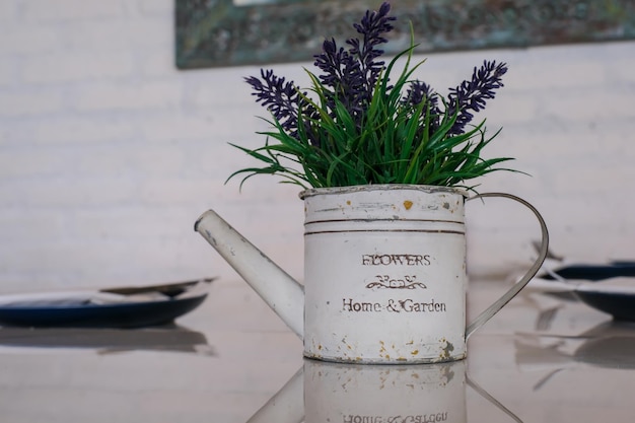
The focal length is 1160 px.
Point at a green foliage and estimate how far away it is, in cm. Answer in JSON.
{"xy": [374, 141], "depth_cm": 77.7}
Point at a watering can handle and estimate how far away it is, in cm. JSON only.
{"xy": [526, 275], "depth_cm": 81.7}
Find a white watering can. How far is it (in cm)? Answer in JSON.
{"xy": [374, 273], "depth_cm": 77.7}
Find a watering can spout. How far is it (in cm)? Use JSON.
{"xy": [256, 270], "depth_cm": 84.3}
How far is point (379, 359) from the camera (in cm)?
76.7
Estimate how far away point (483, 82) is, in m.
0.798
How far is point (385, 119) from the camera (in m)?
0.777
